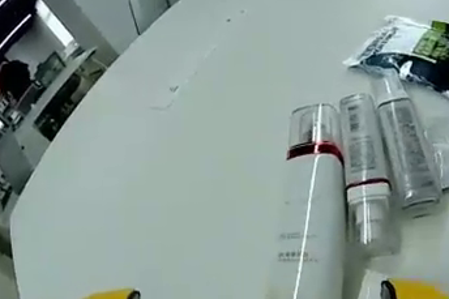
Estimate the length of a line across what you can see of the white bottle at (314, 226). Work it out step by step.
Actual size ≈ 3.9 cm
Edge pixels: (279, 222), (345, 230)
Size in the image = √((345 - 279)² + (230 - 222)²) = 66 px
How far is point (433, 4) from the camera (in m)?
0.269
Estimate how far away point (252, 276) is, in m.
0.186
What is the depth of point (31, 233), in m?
0.426
